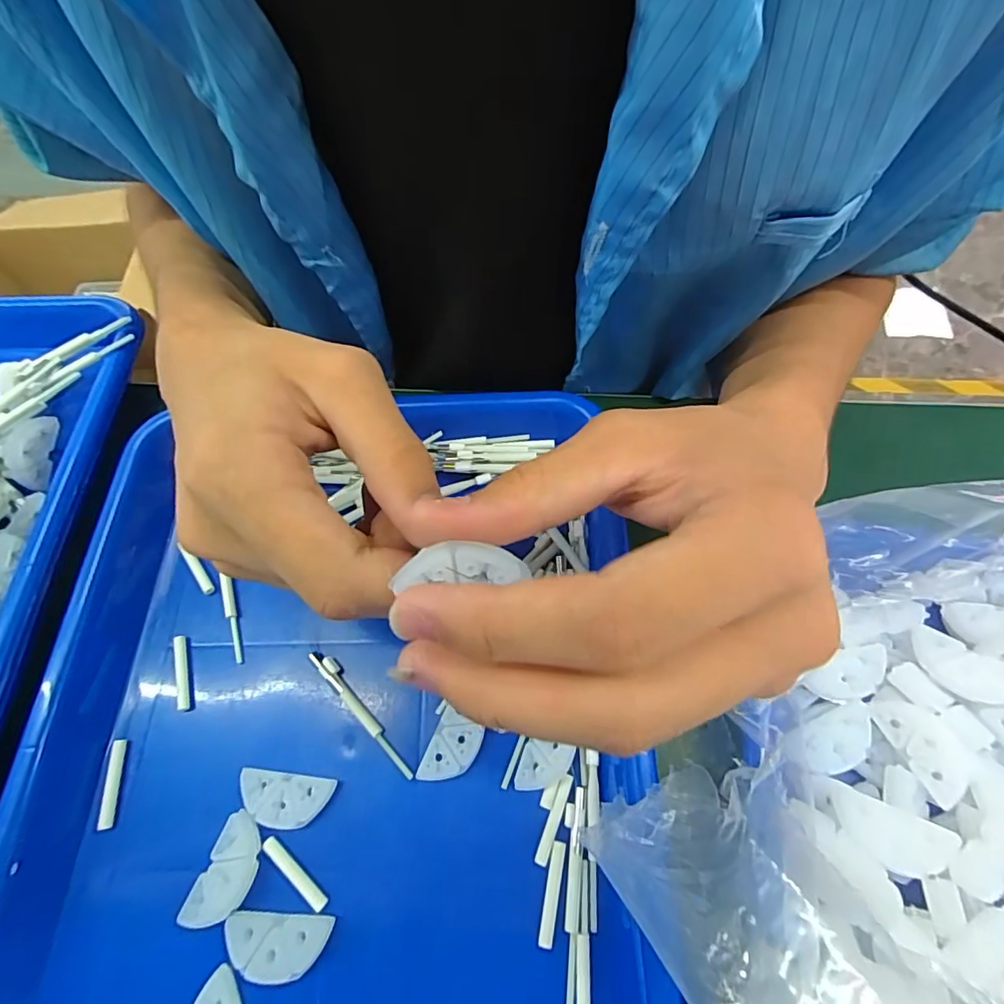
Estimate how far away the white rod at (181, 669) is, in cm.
24.2
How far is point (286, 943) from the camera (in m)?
0.192
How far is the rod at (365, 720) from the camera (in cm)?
23.0
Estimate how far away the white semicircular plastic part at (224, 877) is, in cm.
20.3
